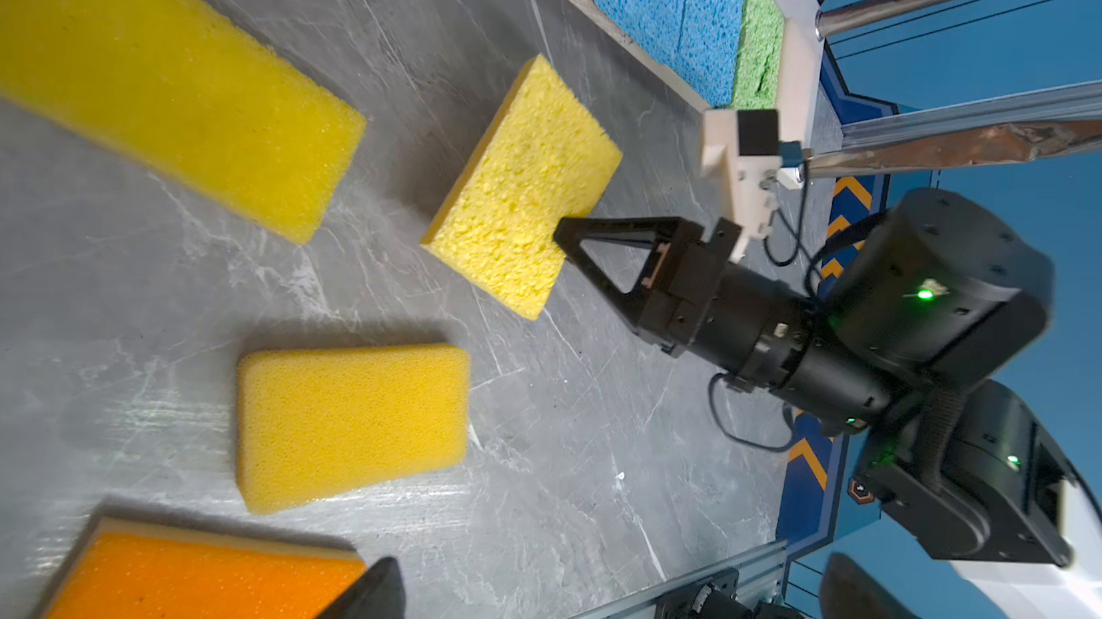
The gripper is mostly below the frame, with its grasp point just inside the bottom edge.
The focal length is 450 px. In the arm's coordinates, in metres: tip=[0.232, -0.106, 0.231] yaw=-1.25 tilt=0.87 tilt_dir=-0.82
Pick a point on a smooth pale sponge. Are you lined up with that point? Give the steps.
Smooth pale sponge: pixel (352, 418)
Where the gripper would land if lowered vertically: (320, 396)
Gap right in the picture ≈ 0.013 m
Gap up in the picture ≈ -0.014 m
Picture right, in the arm's axes = (cos(yaw), sin(yaw)) = (cos(-1.25), sin(-1.25)) = (0.315, -0.949)
Picture up, in the arm's axes = (-sin(yaw), cos(yaw)) = (0.949, 0.315)
Move = gap right × picture right + gap up × picture up = 0.013 × (0.315, -0.949) + (-0.014) × (0.949, 0.315) = (-0.009, -0.017) m
Goal = tip + move = (0.232, -0.106) + (-0.009, -0.017) = (0.223, -0.123) m
Length of the move = √((-0.009)² + (-0.017)²) = 0.019 m
Lined up (within 0.02 m)? 0.019 < 0.02, so yes
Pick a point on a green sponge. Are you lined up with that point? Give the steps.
Green sponge: pixel (761, 16)
Where the gripper would land if lowered vertically: (320, 396)
Gap right in the picture ≈ 0.337 m
Gap up in the picture ≈ 0.261 m
Picture right, in the arm's axes = (cos(yaw), sin(yaw)) = (cos(-1.25), sin(-1.25)) = (0.315, -0.949)
Picture up, in the arm's axes = (-sin(yaw), cos(yaw)) = (0.949, 0.315)
Move = gap right × picture right + gap up × picture up = 0.337 × (0.315, -0.949) + 0.261 × (0.949, 0.315) = (0.354, -0.238) m
Goal = tip + move = (0.232, -0.106) + (0.354, -0.238) = (0.586, -0.344) m
Length of the move = √(0.354² + (-0.238)²) = 0.427 m
Lined up (within 0.02 m)? 0.427 ≥ 0.02, so no
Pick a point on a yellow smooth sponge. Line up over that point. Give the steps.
Yellow smooth sponge: pixel (117, 55)
Where the gripper would land if lowered vertically: (320, 396)
Gap right in the picture ≈ -0.055 m
Gap up in the picture ≈ 0.135 m
Picture right, in the arm's axes = (cos(yaw), sin(yaw)) = (cos(-1.25), sin(-1.25)) = (0.315, -0.949)
Picture up, in the arm's axes = (-sin(yaw), cos(yaw)) = (0.949, 0.315)
Move = gap right × picture right + gap up × picture up = -0.055 × (0.315, -0.949) + 0.135 × (0.949, 0.315) = (0.111, 0.095) m
Goal = tip + move = (0.232, -0.106) + (0.111, 0.095) = (0.343, -0.011) m
Length of the move = √(0.111² + 0.095²) = 0.146 m
Lined up before moving (within 0.02 m)? 0.146 ≥ 0.02, so no
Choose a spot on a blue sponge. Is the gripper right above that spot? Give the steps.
Blue sponge: pixel (694, 63)
Where the gripper would land if lowered vertically: (320, 396)
Gap right in the picture ≈ 0.241 m
Gap up in the picture ≈ 0.198 m
Picture right, in the arm's axes = (cos(yaw), sin(yaw)) = (cos(-1.25), sin(-1.25)) = (0.315, -0.949)
Picture up, in the arm's axes = (-sin(yaw), cos(yaw)) = (0.949, 0.315)
Move = gap right × picture right + gap up × picture up = 0.241 × (0.315, -0.949) + 0.198 × (0.949, 0.315) = (0.264, -0.166) m
Goal = tip + move = (0.232, -0.106) + (0.264, -0.166) = (0.496, -0.272) m
Length of the move = √(0.264² + (-0.166)²) = 0.312 m
Lined up (within 0.02 m)? 0.312 ≥ 0.02, so no
